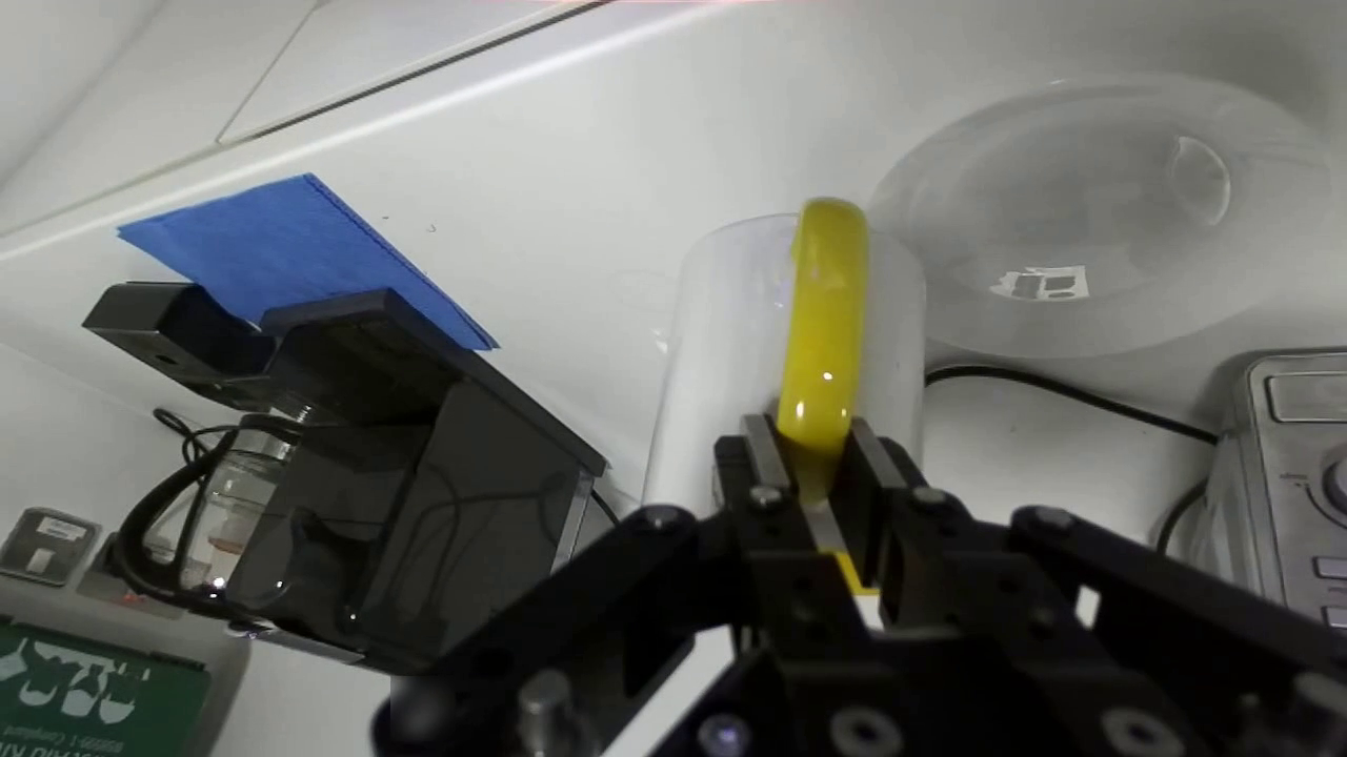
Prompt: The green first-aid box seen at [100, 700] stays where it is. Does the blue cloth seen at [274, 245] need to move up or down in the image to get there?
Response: Down.

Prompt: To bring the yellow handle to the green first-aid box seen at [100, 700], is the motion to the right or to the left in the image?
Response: Left.

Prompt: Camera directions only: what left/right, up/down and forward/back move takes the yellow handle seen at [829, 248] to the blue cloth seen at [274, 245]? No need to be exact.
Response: Left 32cm, up 7cm and forward 37cm.

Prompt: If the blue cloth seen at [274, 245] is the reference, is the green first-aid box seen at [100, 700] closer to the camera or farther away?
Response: Farther.

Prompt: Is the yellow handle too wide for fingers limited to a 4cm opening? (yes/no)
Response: No.

